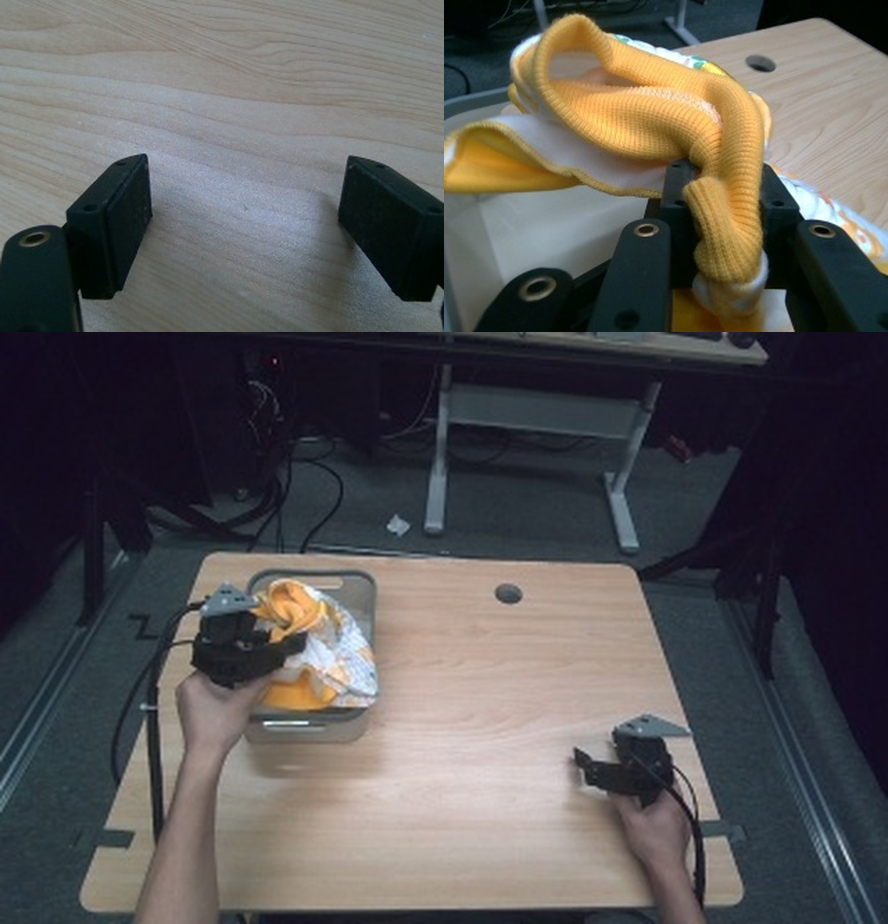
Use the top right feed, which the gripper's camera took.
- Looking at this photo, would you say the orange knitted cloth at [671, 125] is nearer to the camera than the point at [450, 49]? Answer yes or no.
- Yes.
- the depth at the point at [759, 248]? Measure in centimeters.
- 7.3 centimeters.
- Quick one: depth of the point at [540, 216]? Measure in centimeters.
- 26.4 centimeters.
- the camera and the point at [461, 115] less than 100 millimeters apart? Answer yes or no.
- No.
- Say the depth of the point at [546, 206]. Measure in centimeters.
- 27.0 centimeters.
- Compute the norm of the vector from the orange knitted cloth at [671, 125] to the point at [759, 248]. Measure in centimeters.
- 4.8 centimeters.
